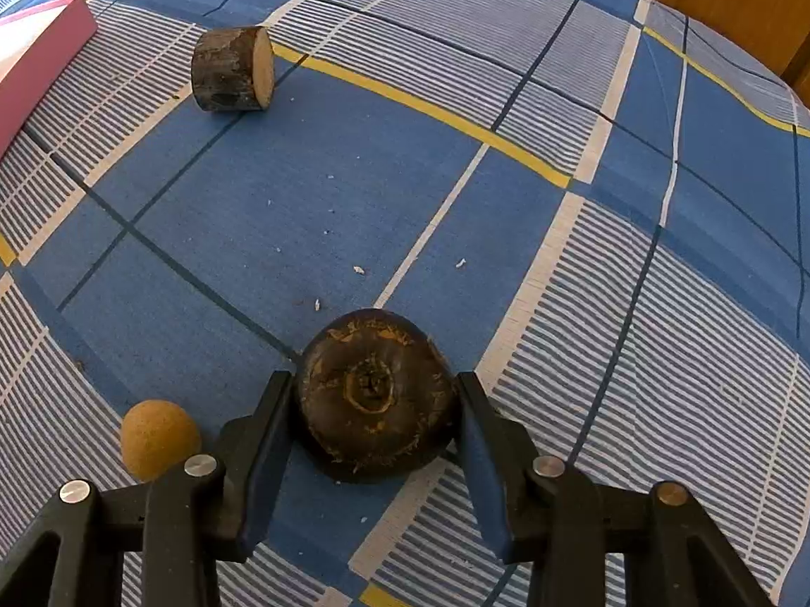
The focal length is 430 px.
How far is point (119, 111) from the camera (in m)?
0.175
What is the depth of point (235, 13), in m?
0.206
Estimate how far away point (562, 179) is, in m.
0.155
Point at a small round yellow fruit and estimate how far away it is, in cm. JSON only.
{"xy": [161, 435], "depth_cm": 9.8}
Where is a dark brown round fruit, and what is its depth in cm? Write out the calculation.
Position in the image: (376, 390)
Edges: (356, 311), (392, 475)
Apparent span = √((392 − 356)² + (475 − 311)²) = 168 px
True span ≈ 4.3 cm
Distance from the camera = focal length × true span ÷ apparent span = 430 × 4.3 ÷ 168 = 11.0 cm
